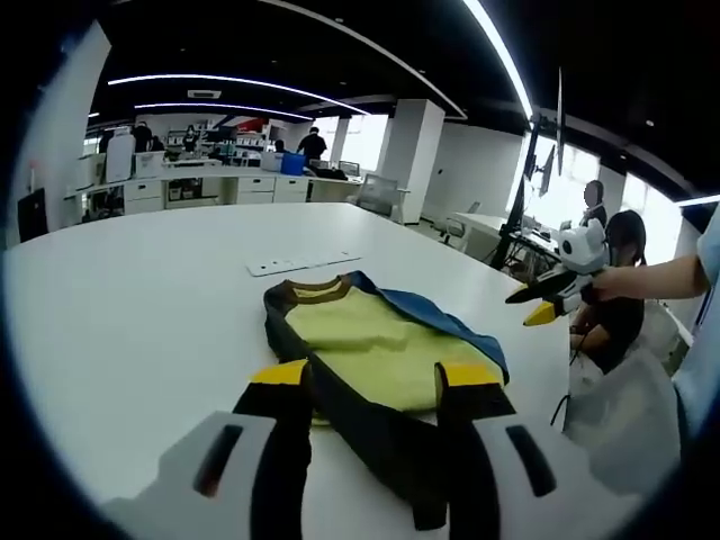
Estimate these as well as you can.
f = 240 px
Give me the depth of pixel (413, 235). (in meters)
Answer:
0.95 metres
Give me the direct distance from the dark sleeve at (371, 433) to pixel (413, 235). (in meters)
Answer:
0.84 metres
the depth at pixel (226, 110)? (in meters)
Answer:
4.69 metres
Tell me how far it is between pixel (424, 379) and pixel (438, 133). (in meters)
Answer:
5.05 metres
What distance is the garment at (377, 348) from the camera at? (in meters)
Answer:
0.32 metres
I'd like the distance from the camera to the dark sleeve at (371, 433). (in meters)
Answer:
0.17 metres
From this vantage point, how far off is pixel (519, 136)? (in meters)
Answer:
3.71 metres
